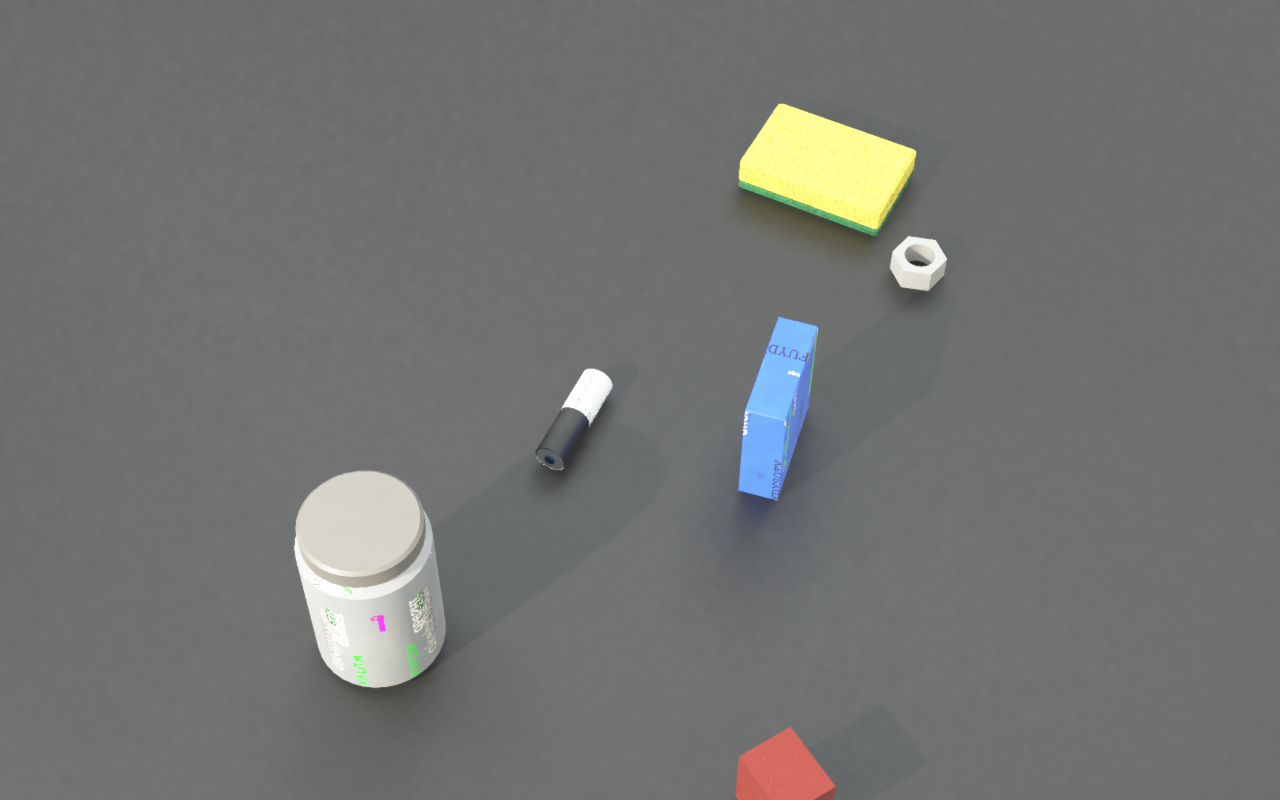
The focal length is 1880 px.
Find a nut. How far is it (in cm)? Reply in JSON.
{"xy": [922, 254], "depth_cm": 129.1}
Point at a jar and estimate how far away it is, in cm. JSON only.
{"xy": [370, 578], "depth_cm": 99.9}
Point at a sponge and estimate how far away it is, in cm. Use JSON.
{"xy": [827, 169], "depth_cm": 131.5}
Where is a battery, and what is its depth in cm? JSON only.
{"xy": [574, 419], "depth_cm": 118.6}
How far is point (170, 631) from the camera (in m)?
1.113
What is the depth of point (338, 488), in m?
1.028
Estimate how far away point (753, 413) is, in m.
1.112
